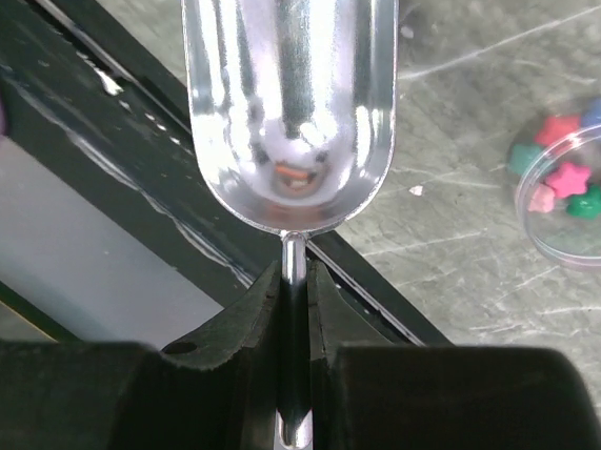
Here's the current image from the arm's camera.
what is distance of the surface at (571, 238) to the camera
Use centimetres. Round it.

29 centimetres

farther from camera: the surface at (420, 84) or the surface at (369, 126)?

The surface at (420, 84)

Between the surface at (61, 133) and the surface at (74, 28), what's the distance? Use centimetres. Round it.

8 centimetres

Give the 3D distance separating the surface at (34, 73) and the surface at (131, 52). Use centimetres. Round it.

9 centimetres

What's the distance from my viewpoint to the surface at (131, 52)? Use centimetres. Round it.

29 centimetres

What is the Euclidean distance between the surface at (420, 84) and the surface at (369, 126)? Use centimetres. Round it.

16 centimetres

